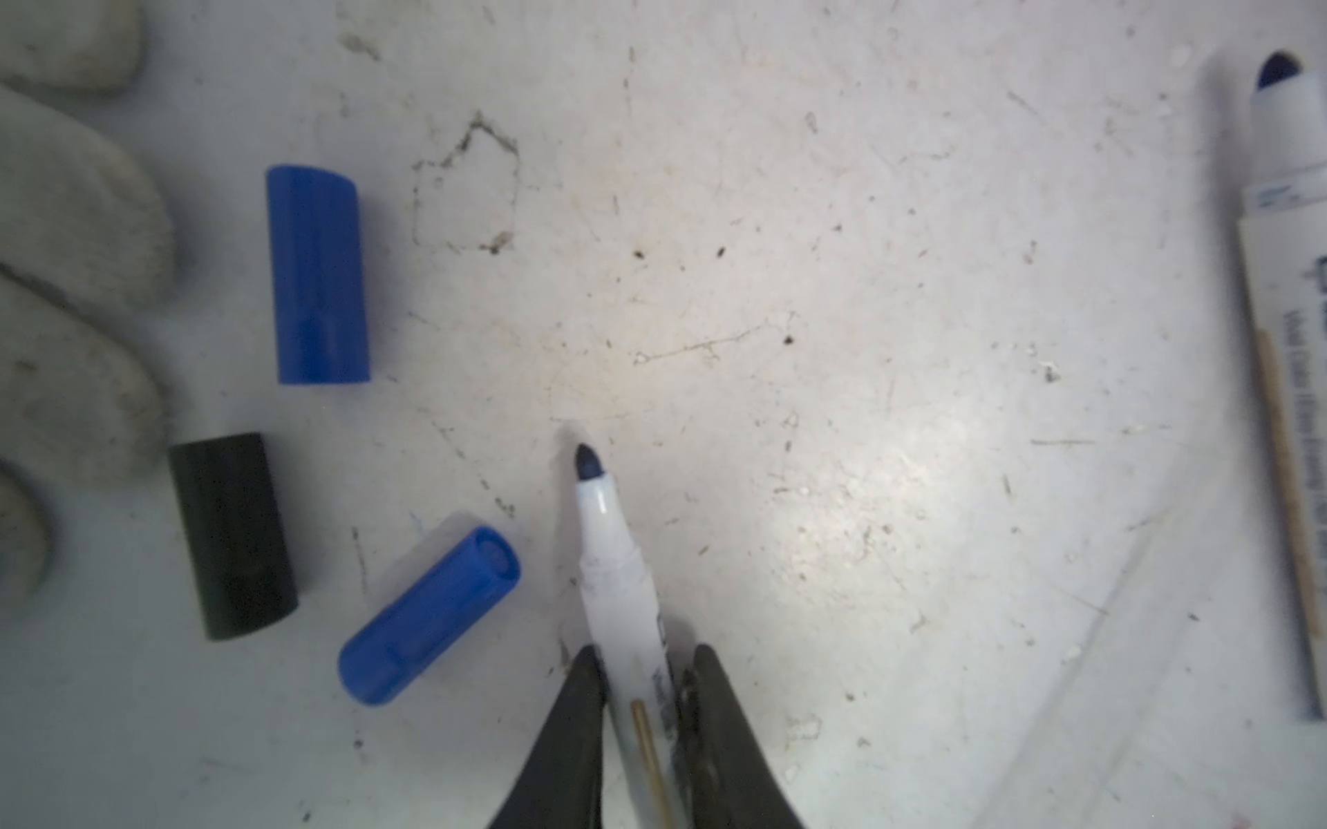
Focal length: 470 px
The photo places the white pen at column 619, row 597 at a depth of 82 millimeters.
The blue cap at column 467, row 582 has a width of 12 millimeters.
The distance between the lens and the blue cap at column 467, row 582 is 84 millimeters.
